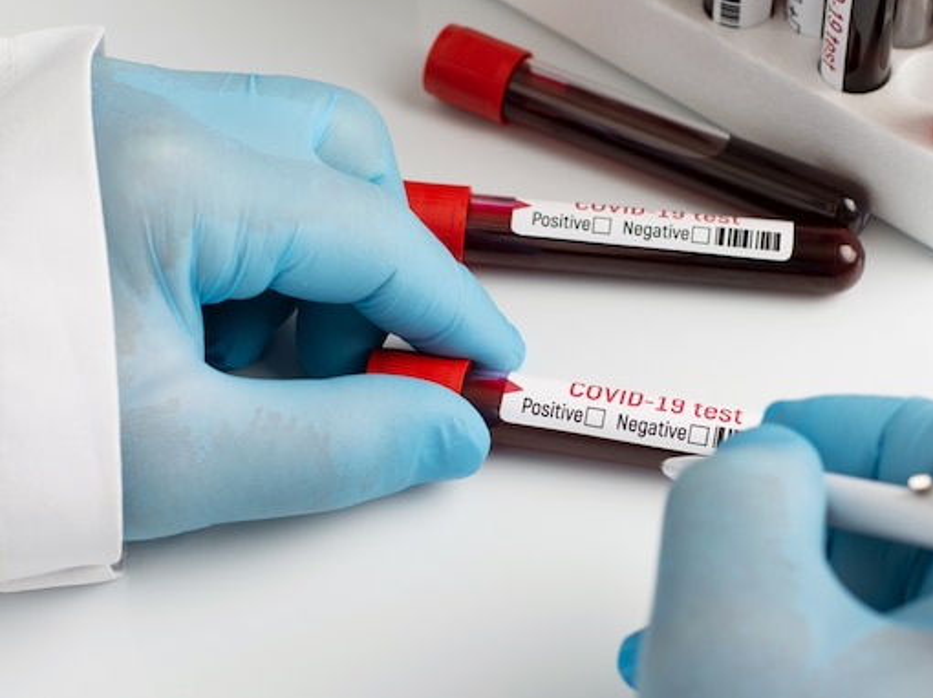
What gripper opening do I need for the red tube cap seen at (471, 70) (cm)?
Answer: The red tube cap seen at (471, 70) is roughly 1.8 centimetres across.
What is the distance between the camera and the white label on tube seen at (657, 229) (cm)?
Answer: Along the camera's viewing axis, the white label on tube seen at (657, 229) is 56.2 centimetres out.
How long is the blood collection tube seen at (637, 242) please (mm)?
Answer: End to end, the blood collection tube seen at (637, 242) spans about 103 millimetres.
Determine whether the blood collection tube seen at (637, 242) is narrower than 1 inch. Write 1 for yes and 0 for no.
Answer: 1
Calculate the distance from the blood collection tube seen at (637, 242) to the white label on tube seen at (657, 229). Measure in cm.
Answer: The Euclidean distance from the blood collection tube seen at (637, 242) to the white label on tube seen at (657, 229) measures 0.5 centimetres.
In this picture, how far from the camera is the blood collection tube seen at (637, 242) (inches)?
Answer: The distance from the camera to the blood collection tube seen at (637, 242) is 22.1 inches.
